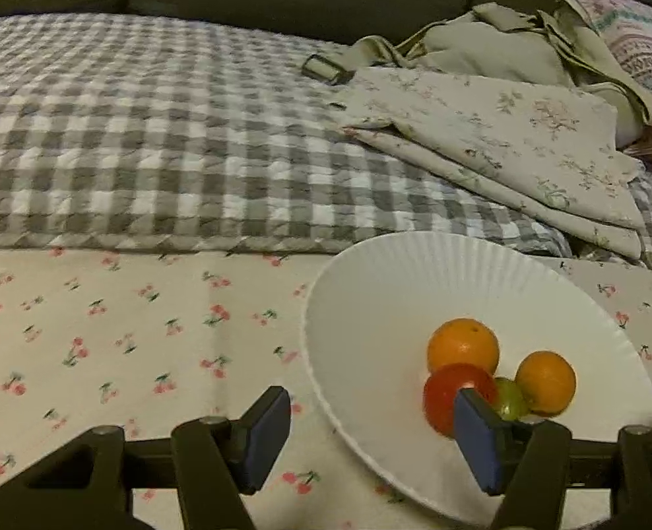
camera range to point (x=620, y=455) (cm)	7.6
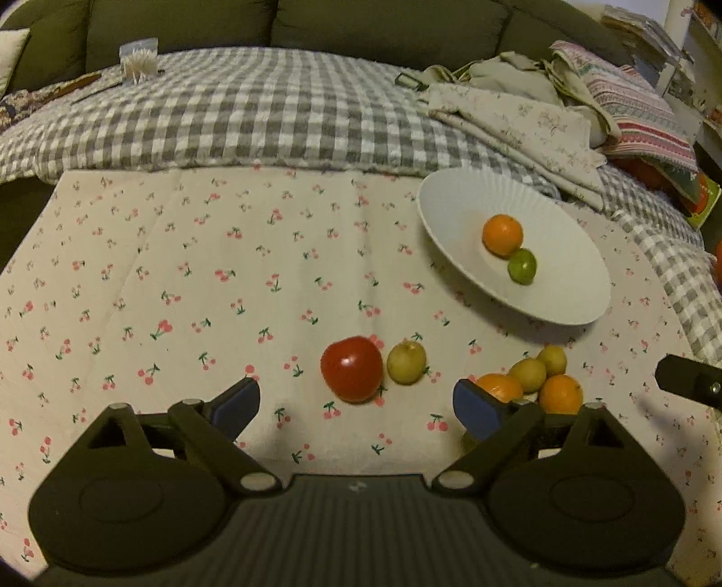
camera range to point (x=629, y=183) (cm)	46.9
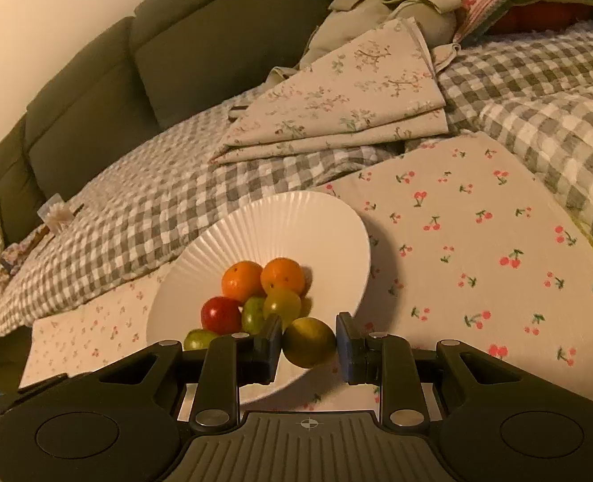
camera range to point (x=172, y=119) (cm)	84.7
